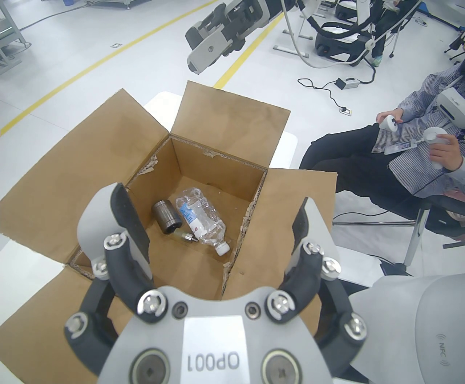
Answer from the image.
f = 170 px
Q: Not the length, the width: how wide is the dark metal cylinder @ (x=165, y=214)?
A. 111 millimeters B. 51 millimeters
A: B
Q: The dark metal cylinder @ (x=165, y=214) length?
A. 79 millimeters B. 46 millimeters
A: A
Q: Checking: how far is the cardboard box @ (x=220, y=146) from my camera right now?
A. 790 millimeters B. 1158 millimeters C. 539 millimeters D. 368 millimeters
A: D
